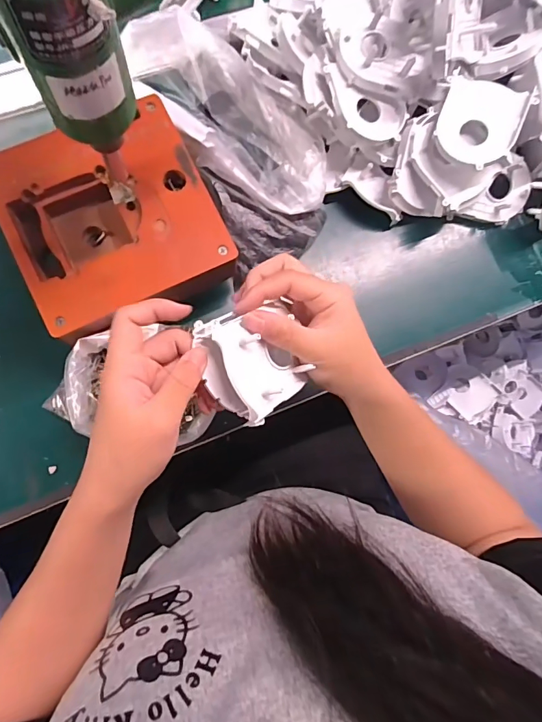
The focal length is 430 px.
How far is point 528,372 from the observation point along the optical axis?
742mm

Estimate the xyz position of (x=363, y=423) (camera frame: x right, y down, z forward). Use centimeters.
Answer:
(7.4, 5.0, 34.5)

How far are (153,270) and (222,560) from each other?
0.22 meters

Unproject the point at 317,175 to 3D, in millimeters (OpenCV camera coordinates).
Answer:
(41, -166, 383)

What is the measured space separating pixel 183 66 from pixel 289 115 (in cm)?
11.9

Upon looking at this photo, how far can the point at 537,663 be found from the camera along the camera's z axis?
0.20 meters

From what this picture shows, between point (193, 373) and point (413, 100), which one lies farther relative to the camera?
point (413, 100)

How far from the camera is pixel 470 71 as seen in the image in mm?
403

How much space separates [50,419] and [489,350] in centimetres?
61.5

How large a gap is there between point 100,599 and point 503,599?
9.86 inches

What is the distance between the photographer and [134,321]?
0.836ft

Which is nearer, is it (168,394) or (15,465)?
(168,394)

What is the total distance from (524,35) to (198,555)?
530 mm

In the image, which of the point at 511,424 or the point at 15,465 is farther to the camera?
the point at 511,424

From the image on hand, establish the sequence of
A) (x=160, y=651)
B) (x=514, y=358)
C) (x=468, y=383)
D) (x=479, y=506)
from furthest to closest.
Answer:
(x=514, y=358) > (x=468, y=383) > (x=479, y=506) > (x=160, y=651)

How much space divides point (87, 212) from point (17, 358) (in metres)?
0.14

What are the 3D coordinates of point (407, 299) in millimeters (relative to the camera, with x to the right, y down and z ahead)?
(129, -59, 413)

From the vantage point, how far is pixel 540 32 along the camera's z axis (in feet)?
1.24

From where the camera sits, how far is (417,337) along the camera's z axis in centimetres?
40.7

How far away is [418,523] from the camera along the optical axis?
369 millimetres

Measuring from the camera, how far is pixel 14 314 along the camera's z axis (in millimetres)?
366

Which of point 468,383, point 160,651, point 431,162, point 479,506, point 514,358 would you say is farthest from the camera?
point 514,358

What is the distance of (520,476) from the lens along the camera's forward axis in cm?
54.6
